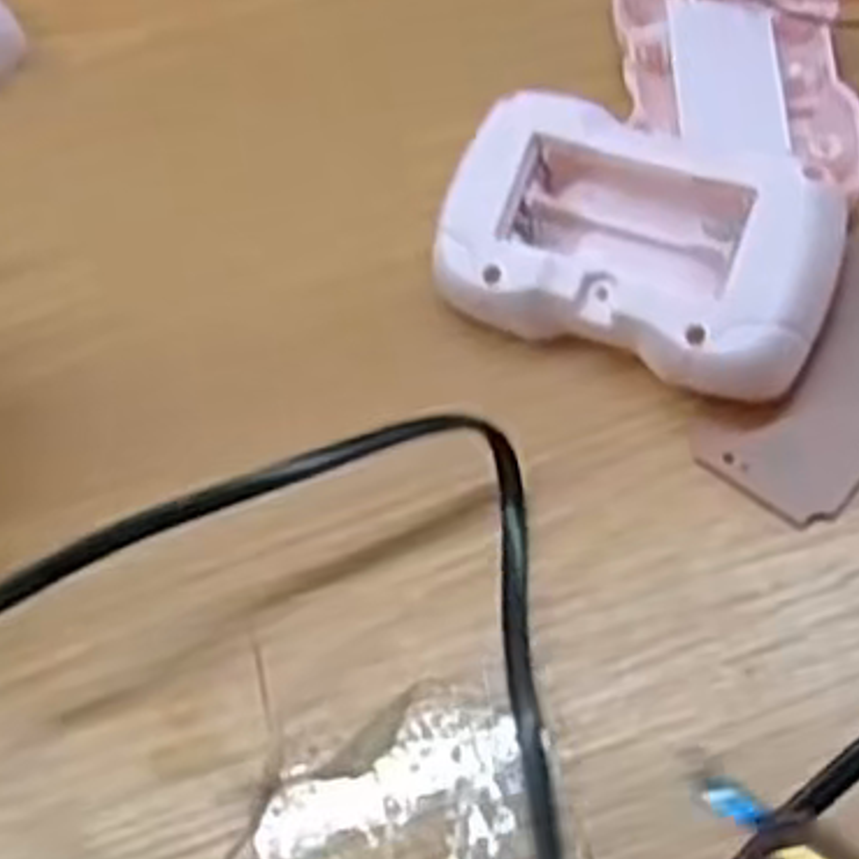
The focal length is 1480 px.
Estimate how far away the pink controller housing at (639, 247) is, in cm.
32.3
